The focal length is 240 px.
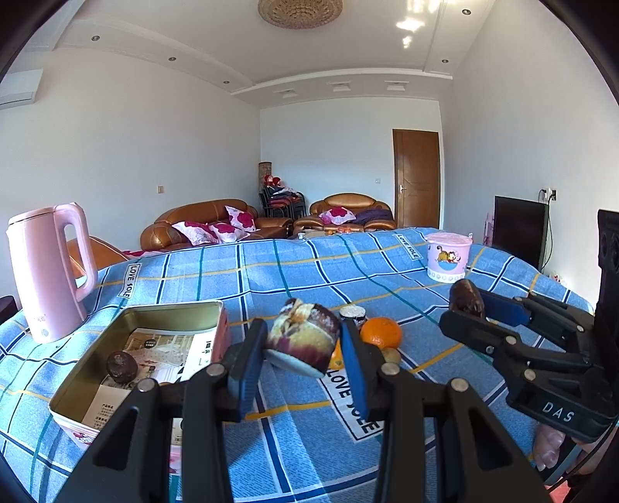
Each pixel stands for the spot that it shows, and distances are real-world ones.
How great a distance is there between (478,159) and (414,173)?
149.6 centimetres

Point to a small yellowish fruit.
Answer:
(391, 354)

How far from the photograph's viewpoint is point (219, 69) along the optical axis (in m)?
2.36

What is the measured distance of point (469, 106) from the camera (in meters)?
2.15

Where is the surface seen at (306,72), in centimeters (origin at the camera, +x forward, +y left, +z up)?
(283.6, -6.8, 302.9)

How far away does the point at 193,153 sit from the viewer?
2758mm

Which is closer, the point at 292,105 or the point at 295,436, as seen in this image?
the point at 295,436

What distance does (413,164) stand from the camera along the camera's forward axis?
3.70 metres

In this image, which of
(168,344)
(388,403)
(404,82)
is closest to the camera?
(388,403)

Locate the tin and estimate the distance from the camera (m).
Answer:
(176,310), 0.270 m

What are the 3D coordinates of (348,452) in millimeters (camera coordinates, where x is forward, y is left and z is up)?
(126, -32, -133)

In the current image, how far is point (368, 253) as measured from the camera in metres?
0.50

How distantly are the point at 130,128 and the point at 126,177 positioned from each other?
0.58 metres

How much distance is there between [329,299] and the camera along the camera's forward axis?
0.37 metres

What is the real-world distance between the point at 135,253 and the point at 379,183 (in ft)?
12.82

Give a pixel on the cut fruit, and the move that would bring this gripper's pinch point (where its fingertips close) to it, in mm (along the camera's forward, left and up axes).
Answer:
(304, 339), offset (-34, -1, 3)

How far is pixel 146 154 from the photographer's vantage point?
205.3 centimetres

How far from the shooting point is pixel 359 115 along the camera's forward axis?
369.2 centimetres

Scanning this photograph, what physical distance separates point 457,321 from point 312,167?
449.6 cm

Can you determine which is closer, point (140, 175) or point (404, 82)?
point (140, 175)
